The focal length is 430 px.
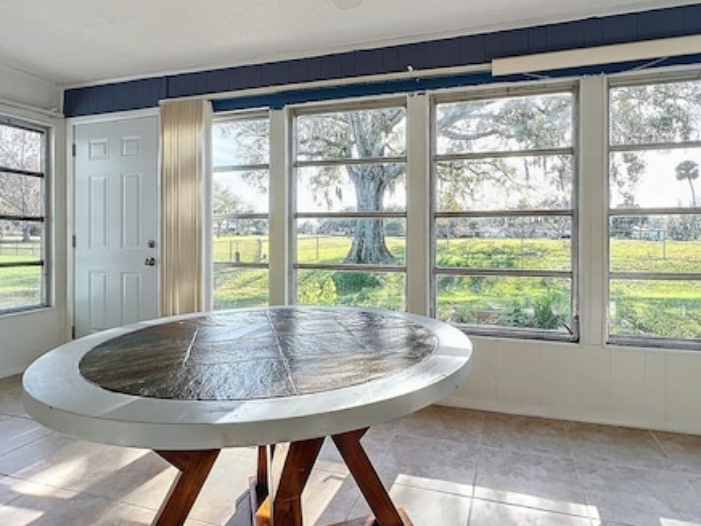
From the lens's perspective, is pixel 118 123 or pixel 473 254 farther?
pixel 118 123

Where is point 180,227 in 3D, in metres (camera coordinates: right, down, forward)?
(-1.39, -0.31, 3.69)

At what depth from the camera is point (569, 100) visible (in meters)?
2.70

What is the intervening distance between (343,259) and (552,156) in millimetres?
1693

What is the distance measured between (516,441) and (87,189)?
13.8 feet

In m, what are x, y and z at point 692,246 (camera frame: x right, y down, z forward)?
(2.13, -0.10, 2.48)

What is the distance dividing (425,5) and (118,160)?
10.0 ft

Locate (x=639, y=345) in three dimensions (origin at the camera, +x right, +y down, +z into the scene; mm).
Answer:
(1843, 516, 2585)

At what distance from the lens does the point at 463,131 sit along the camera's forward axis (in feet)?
9.72

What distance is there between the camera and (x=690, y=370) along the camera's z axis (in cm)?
243

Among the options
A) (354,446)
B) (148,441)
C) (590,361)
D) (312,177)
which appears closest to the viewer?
(148,441)

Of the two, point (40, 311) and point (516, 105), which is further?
point (40, 311)

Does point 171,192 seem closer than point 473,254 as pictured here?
No

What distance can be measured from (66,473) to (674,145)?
3840 mm

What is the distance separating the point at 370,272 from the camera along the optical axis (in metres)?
3.29

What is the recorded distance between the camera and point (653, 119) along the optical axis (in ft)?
8.25

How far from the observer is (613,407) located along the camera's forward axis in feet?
8.51

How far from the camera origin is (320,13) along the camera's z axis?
8.67 feet

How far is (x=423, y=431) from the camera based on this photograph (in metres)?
2.61

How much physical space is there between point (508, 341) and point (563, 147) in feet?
4.47

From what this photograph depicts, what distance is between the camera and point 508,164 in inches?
113

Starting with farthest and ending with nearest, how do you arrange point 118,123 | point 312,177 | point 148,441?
1. point 118,123
2. point 312,177
3. point 148,441

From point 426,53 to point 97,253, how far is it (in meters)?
3.43
